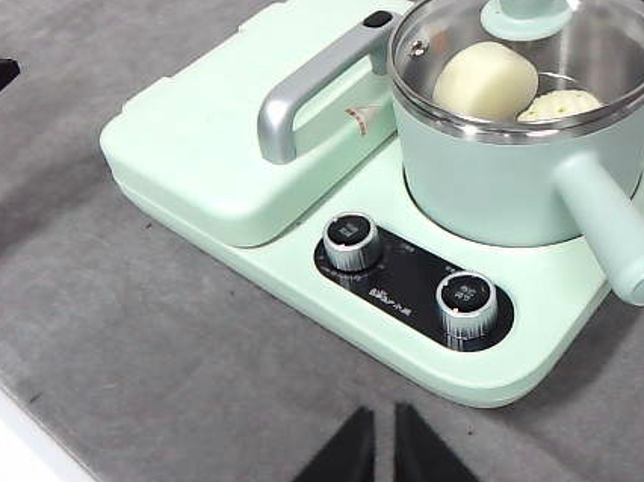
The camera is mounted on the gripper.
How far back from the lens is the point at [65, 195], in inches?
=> Approximately 23.8 inches.
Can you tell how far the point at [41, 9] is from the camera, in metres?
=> Around 0.851 metres.
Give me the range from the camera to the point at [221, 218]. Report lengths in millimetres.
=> The point at [221, 218] sits about 430 millimetres away.
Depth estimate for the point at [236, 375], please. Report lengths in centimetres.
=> 44.4 centimetres, roughly.
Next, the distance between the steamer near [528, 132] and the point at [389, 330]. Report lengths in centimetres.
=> The distance is about 13.1 centimetres.
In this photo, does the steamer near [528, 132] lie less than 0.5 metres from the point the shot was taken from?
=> yes
